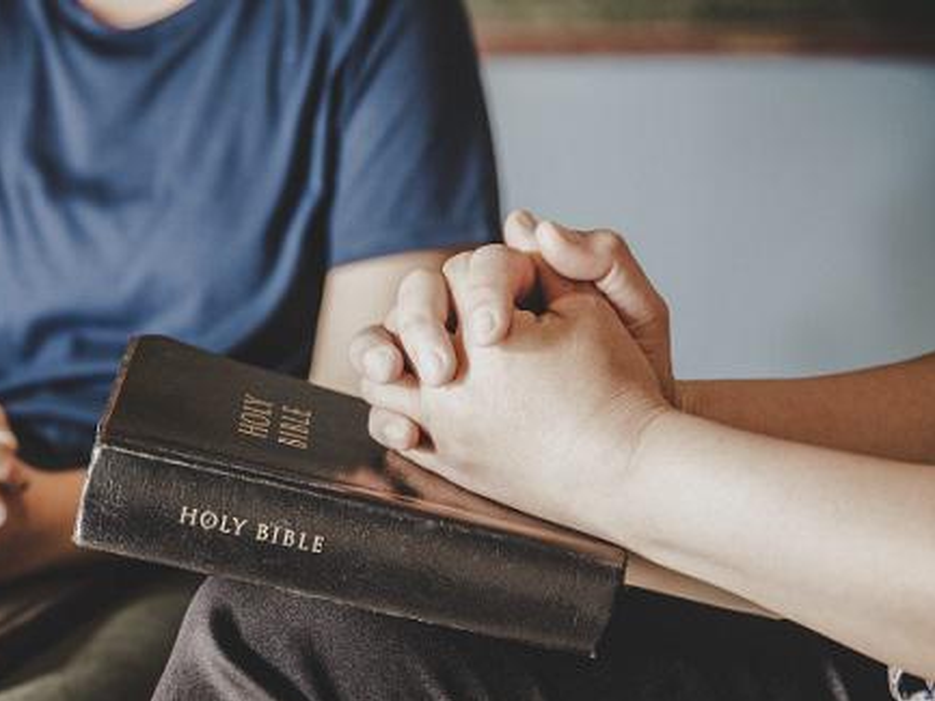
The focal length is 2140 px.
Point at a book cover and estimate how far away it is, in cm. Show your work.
Position in the image: (322, 505)
Endpoints: (102, 423), (612, 609)
Size in the image = √((612 - 102)² + (609 - 423)²) = 543 px
Real size ≈ 22.3 cm
Distance = focal length × real size / size in the image = 2140 × 22.3 / 543 = 87.9 cm
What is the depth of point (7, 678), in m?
1.097
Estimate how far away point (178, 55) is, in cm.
121.3
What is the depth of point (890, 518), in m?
0.804
